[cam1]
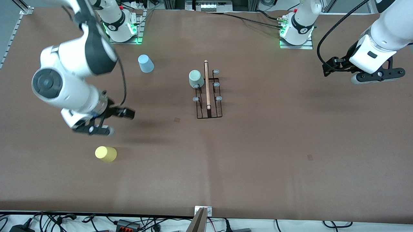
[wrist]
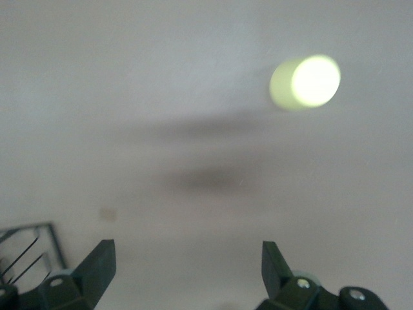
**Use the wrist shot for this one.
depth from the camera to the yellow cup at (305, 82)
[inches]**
Approximately 11.7 inches

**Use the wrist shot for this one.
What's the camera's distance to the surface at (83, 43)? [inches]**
Approximately 14.7 inches

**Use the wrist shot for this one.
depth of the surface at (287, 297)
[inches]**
Approximately 3.8 inches

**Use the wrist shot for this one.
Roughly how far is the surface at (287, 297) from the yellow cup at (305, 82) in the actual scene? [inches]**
Approximately 10.3 inches

